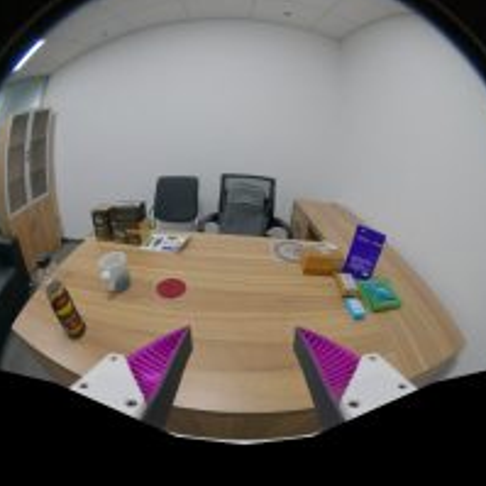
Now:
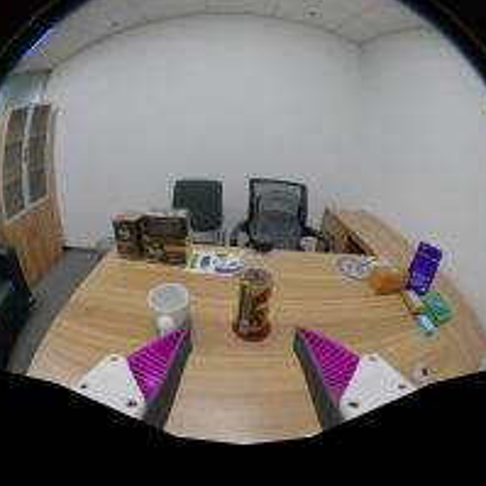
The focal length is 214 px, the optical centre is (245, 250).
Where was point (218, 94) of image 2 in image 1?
[197, 97]
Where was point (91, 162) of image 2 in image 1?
[86, 161]
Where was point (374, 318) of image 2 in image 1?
[291, 294]
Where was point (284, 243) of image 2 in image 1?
[250, 232]
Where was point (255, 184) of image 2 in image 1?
[226, 179]
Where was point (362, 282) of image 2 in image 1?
[295, 263]
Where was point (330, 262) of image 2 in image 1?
[268, 245]
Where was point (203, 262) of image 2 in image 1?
[156, 242]
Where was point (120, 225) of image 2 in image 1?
[96, 214]
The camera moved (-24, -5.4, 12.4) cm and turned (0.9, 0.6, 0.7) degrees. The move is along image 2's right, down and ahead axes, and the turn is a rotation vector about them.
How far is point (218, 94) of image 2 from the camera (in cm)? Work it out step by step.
Match in image 1: (197, 97)
Lens distortion: too large to triangulate
Depth by eye ≈ 140.7 cm
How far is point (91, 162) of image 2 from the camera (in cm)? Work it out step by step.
Match in image 1: (86, 161)
Lens distortion: too large to triangulate
Depth by eye ≈ 155.7 cm
